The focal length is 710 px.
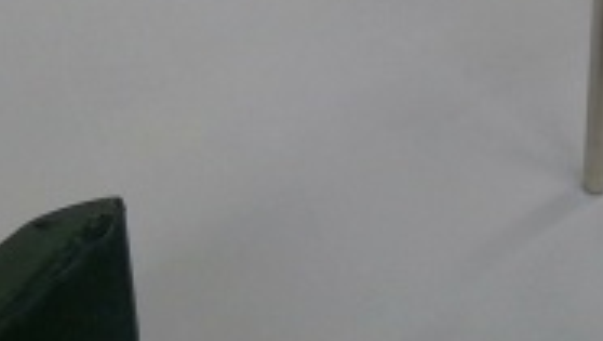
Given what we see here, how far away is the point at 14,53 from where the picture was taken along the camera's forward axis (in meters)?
0.23

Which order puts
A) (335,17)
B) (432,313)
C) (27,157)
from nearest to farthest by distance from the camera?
(432,313)
(27,157)
(335,17)

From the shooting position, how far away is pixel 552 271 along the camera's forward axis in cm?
15.2

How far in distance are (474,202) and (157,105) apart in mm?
96

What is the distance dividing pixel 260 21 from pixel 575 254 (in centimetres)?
12.5

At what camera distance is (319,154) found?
0.609 ft

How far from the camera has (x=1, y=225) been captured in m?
0.18

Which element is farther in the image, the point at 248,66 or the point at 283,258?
the point at 248,66

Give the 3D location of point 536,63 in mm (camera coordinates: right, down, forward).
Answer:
(68, -31, 199)

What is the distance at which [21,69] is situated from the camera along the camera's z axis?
0.23 meters

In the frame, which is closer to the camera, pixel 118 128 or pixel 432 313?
pixel 432 313

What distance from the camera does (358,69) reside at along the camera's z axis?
20.6 centimetres

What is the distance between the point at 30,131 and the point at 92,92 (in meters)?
0.02

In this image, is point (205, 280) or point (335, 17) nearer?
point (205, 280)

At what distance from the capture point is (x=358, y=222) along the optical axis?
169mm

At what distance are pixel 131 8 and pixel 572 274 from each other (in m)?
0.17

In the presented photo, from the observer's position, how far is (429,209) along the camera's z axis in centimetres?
16.8

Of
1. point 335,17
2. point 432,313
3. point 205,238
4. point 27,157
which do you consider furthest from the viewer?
point 335,17

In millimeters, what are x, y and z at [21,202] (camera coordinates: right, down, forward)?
(-72, 9, 189)

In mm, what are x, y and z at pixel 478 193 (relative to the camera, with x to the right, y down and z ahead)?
(44, 6, 170)

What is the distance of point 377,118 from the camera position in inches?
7.56

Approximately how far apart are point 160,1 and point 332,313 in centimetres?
13.7

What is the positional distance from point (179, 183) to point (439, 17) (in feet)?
0.32
